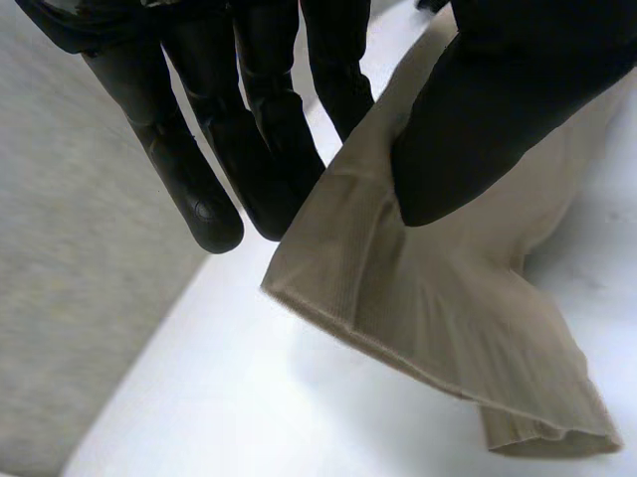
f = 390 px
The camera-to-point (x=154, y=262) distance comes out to 74.5 cm.
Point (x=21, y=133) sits 62.0 cm from the camera.
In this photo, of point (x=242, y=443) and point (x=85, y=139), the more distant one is point (x=85, y=139).
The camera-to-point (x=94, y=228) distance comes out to 68.5 cm.
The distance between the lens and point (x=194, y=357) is 61.7 cm.
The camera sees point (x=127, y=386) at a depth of 70.4 cm.
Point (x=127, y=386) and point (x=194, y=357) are 19.1 cm apart.
